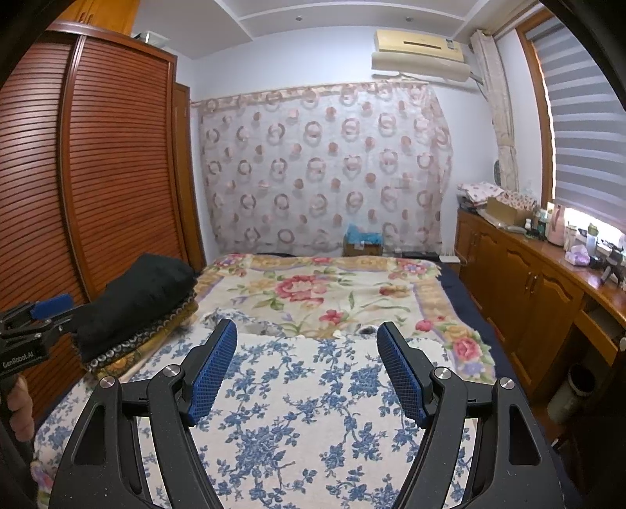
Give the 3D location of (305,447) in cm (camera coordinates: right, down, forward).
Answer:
(-0.1, 21.9, 22.1)

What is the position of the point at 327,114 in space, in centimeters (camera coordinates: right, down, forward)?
(17.2, -121.7, 174.0)

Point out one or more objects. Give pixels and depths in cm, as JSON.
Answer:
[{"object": "rose-print blanket", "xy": [313, 290], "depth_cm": 113.5}]

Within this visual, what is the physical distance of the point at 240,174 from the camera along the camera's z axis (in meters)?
2.029

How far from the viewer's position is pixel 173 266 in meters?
0.411

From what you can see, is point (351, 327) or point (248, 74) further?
point (248, 74)

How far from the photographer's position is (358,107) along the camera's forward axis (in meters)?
1.674

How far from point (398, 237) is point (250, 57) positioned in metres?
2.184

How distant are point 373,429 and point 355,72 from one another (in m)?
2.253

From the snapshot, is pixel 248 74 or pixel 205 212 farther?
pixel 205 212

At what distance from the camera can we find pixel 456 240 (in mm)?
1912

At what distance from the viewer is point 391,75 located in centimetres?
150.2

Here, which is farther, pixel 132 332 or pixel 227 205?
pixel 227 205

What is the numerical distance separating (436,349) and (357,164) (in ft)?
5.911

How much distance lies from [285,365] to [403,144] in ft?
6.376

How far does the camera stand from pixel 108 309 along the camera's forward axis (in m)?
0.318

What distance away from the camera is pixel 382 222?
1.983 metres

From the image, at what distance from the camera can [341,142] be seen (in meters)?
1.819
